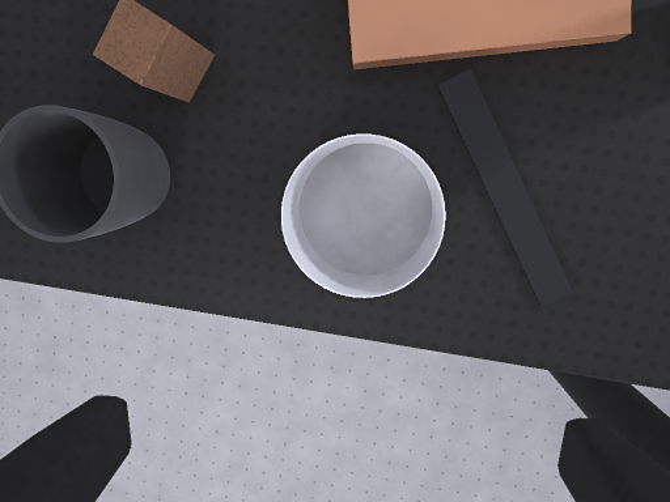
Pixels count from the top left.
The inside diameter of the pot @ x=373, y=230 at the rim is 11.2 centimeters.
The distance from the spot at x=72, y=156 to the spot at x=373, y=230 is 25.5 centimeters.
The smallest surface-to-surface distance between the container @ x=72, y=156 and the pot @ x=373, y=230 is 10.5 centimeters.
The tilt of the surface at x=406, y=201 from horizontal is 0 deg.
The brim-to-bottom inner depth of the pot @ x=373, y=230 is 6.8 centimeters.
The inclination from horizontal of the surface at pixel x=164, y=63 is 90 deg.
